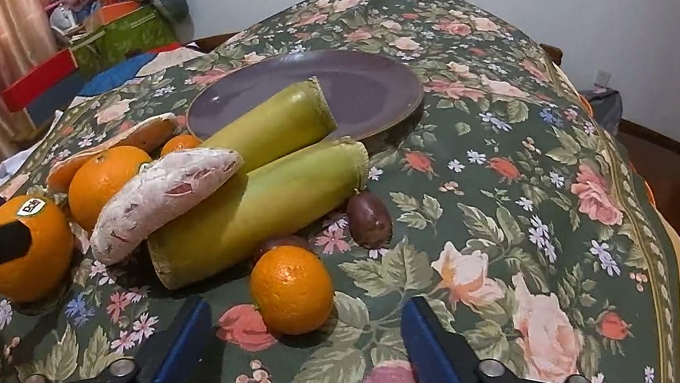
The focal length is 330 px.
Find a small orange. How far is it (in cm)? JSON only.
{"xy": [291, 289], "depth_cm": 11.2}
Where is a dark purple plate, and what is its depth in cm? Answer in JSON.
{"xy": [368, 90], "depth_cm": 26.1}
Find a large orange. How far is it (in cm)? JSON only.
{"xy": [100, 179], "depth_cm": 16.1}
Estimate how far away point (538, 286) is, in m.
0.127
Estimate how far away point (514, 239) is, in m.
0.144
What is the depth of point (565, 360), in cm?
10.3
